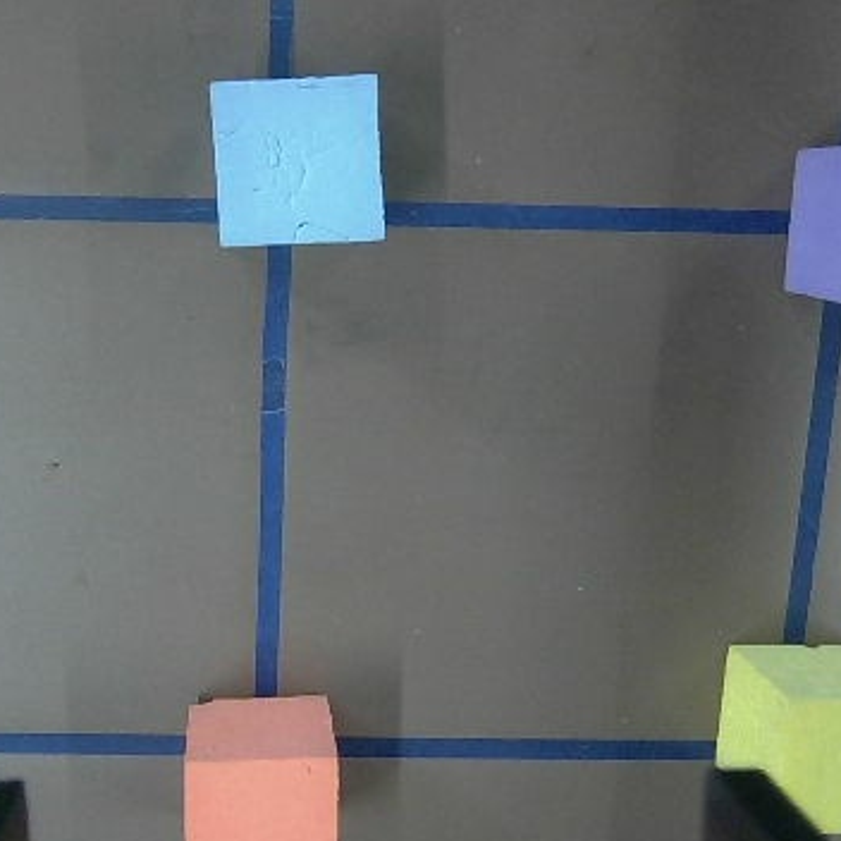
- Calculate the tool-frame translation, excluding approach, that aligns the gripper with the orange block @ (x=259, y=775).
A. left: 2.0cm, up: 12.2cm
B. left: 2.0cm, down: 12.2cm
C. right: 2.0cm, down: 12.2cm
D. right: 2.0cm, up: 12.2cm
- B. left: 2.0cm, down: 12.2cm
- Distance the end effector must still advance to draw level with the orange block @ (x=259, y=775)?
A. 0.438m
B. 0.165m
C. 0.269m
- C. 0.269m
